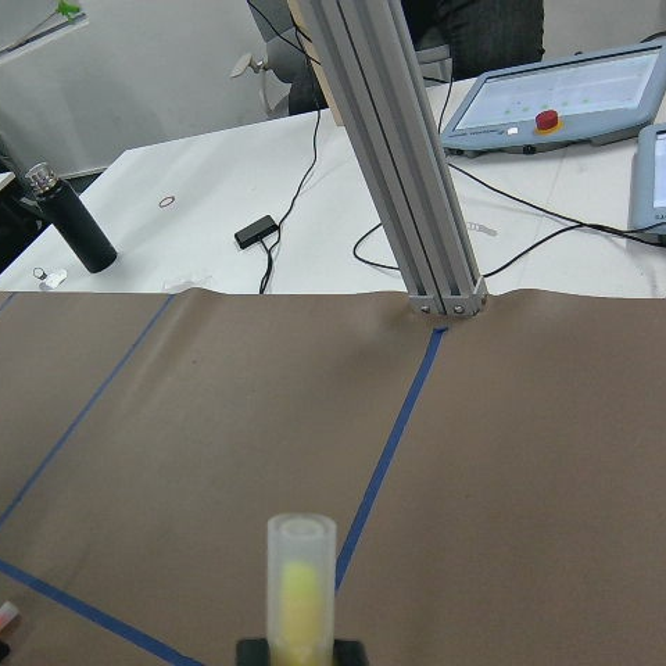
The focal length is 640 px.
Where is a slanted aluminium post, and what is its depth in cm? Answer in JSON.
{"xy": [361, 40], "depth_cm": 45.6}
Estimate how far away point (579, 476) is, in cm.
44.9
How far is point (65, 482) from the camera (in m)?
0.699
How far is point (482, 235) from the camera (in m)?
0.852
